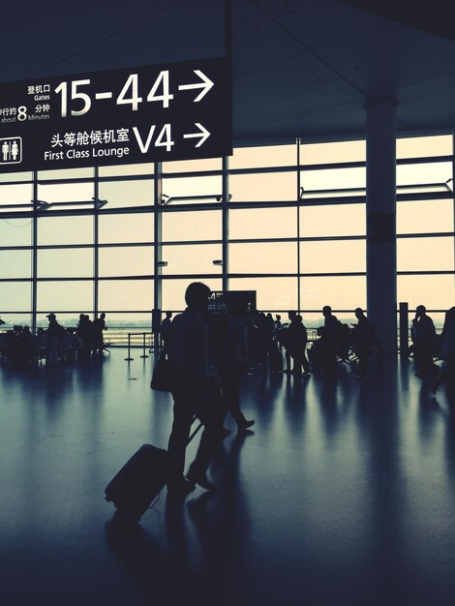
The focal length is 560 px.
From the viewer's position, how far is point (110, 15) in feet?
39.3

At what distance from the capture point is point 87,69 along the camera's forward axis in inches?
599

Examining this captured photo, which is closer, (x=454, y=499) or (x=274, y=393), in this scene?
(x=454, y=499)

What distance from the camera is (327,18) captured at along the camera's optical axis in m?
12.0

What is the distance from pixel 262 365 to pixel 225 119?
341 inches

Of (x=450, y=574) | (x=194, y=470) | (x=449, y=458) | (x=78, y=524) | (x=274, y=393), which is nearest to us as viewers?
(x=450, y=574)

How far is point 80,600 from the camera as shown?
260 cm

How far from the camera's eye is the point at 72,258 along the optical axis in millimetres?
21078

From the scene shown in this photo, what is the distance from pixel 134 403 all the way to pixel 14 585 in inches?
231

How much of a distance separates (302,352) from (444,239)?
9064 millimetres

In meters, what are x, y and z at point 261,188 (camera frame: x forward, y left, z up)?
(20.34, -1.25, 4.17)

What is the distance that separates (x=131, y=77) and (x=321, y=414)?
4806 mm

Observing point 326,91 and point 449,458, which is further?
point 326,91

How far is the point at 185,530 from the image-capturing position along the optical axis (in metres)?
3.46

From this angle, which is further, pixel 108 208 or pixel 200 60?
pixel 108 208

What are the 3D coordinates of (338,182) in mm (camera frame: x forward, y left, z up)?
(19891, -3941, 4286)

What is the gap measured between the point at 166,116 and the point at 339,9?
26.3 ft

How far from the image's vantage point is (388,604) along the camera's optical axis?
2547mm

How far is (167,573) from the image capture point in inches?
113

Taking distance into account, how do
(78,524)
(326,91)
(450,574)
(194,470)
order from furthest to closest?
(326,91)
(194,470)
(78,524)
(450,574)

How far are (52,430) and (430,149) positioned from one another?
17156 millimetres

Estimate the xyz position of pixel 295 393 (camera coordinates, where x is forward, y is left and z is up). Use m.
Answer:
(9.80, -1.20, -1.59)

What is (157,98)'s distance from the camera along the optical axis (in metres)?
5.48
